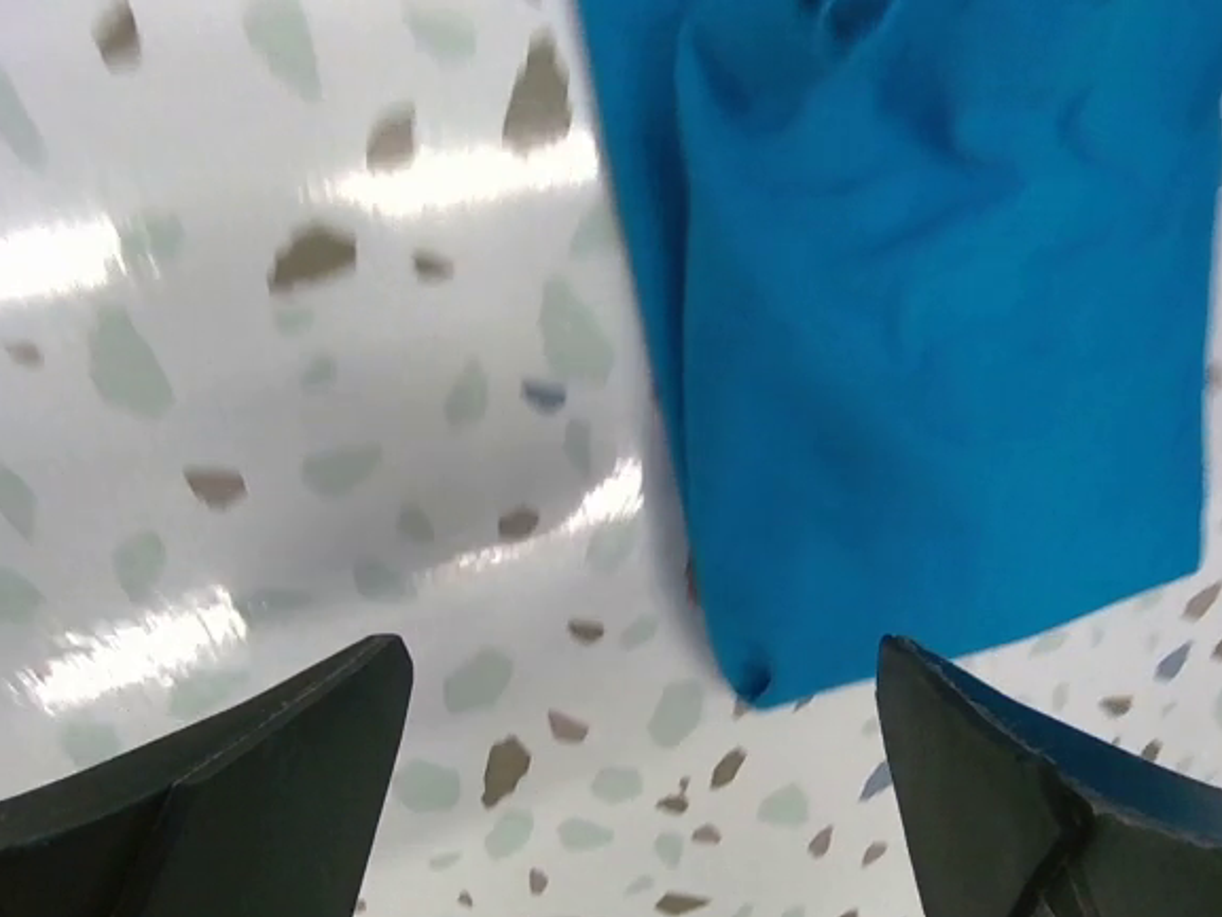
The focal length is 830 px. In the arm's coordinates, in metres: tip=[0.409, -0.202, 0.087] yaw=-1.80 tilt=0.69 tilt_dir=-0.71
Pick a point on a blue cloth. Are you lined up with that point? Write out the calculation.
Blue cloth: at (918, 221)
Spot straight below the gripper: (554, 553)
Gap right in the image ~ 0.087 m
Gap up in the image ~ 0.082 m
Image right, in the arm's axes = (cos(yaw), sin(yaw)) = (cos(-1.80), sin(-1.80)) = (-0.227, -0.974)
Image up, in the arm's axes = (-sin(yaw), cos(yaw)) = (0.974, -0.227)
Move = gap right * image right + gap up * image up = 0.087 * (-0.227, -0.974) + 0.082 * (0.974, -0.227) = (0.060, -0.103) m
New position = tip + move = (0.409, -0.202) + (0.060, -0.103) = (0.469, -0.305) m
Distance to move = sqrt(0.060**2 + (-0.103)**2) = 0.119 m
Lined up (within 0.02 m)? 0.119 >= 0.02, so no
